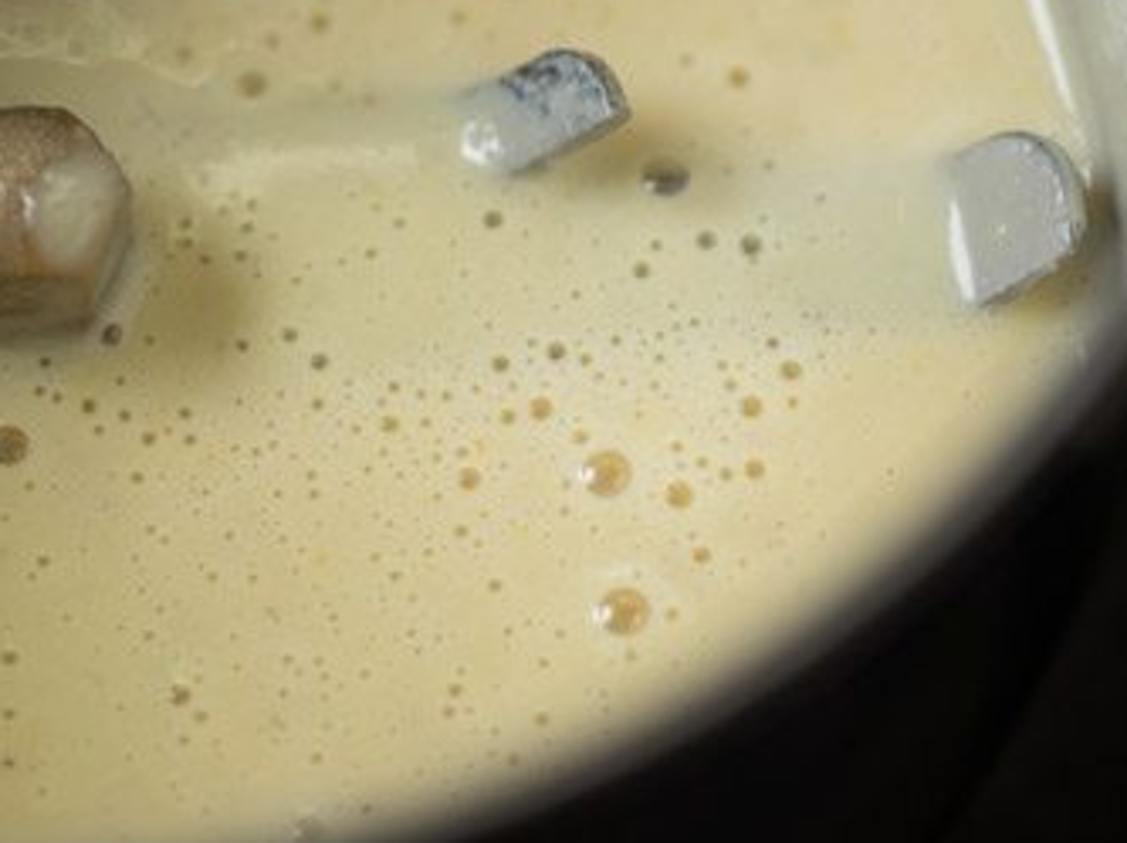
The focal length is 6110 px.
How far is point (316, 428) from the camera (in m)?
0.31
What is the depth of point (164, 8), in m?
0.32
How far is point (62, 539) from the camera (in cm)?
30.4
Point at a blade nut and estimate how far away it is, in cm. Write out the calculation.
Position in the image: (25, 221)
Opposite edges: (18, 110), (32, 330)
Apparent size = sqrt((32 - 18)**2 + (330 - 110)**2) = 220 px
Real size ~ 1.1 cm
Depth = focal length * real size / apparent size = 6110 * 1.1 / 220 = 30.6 cm
